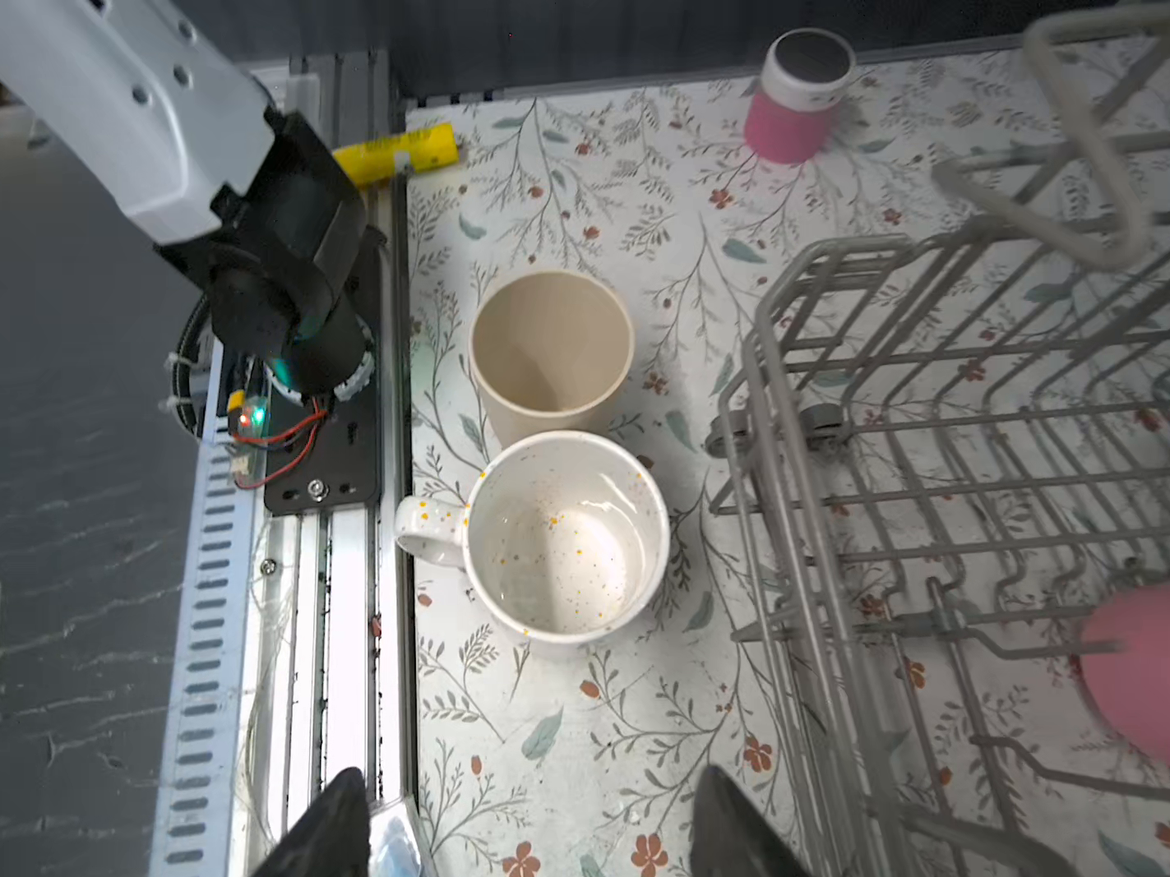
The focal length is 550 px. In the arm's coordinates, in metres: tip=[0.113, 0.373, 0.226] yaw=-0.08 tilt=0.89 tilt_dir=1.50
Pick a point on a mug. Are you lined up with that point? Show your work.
Mug: at (559, 536)
Spot straight below the gripper: (532, 760)
Error right in the picture ≈ 0.017 m
Error up in the picture ≈ 0.113 m
Picture right, in the arm's axes = (cos(yaw), sin(yaw)) = (cos(-0.08), sin(-0.08)) = (0.997, -0.080)
Picture up, in the arm's axes = (-sin(yaw), cos(yaw)) = (0.080, 0.997)
Move = error right × picture right + error up × picture up = 0.017 × (0.997, -0.080) + 0.113 × (0.080, 0.997) = (0.026, 0.111) m
New position = tip + move = (0.113, 0.373) + (0.026, 0.111) = (0.139, 0.484) m
Distance to move = √(0.026² + 0.111²) = 0.114 m
Lined up (within 0.02 m)? 0.114 ≥ 0.02, so no
